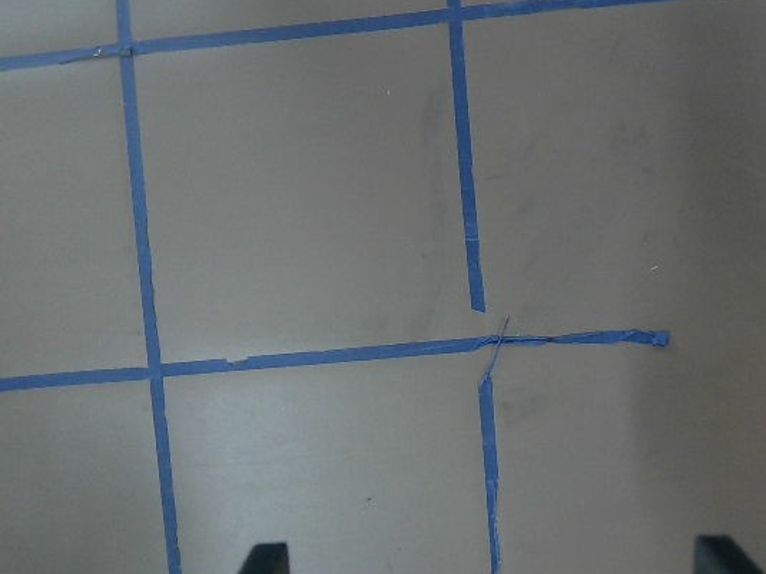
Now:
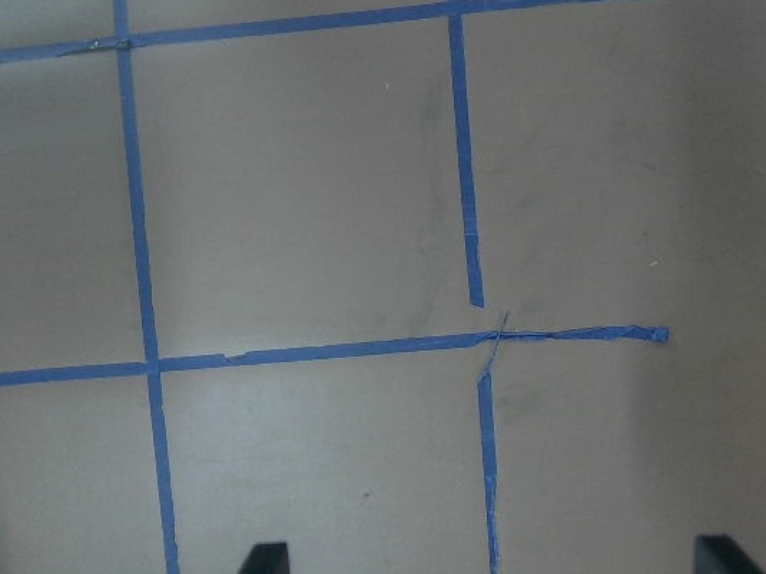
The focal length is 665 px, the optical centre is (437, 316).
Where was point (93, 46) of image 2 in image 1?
[96, 53]
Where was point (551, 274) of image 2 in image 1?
[552, 278]
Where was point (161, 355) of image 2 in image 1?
[163, 360]
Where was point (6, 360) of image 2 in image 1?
[9, 365]
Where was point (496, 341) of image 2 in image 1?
[497, 345]
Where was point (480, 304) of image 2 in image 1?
[481, 308]
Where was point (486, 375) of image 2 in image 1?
[487, 379]
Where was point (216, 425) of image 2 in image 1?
[218, 430]
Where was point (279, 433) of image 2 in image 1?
[281, 437]
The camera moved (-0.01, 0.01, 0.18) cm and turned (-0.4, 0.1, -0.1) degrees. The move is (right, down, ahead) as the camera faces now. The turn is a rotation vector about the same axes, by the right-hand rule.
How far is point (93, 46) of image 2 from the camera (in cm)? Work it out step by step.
In image 1: (96, 53)
Lens distortion: small
With the camera's turn undone = (96, 53) rotated by (0.4, -0.1, 0.1) degrees = (94, 47)
Parallax in x = 94 - 93 = 1 px, too small to triangulate
Depth ≈ 48.9 cm
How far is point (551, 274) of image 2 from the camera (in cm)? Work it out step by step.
In image 1: (552, 278)
Lens distortion: small
With the camera's turn undone = (552, 278) rotated by (0.4, -0.1, 0.1) degrees = (551, 274)
Parallax in x = 551 - 551 = 0 px, too small to triangulate
Depth ≈ 48.2 cm
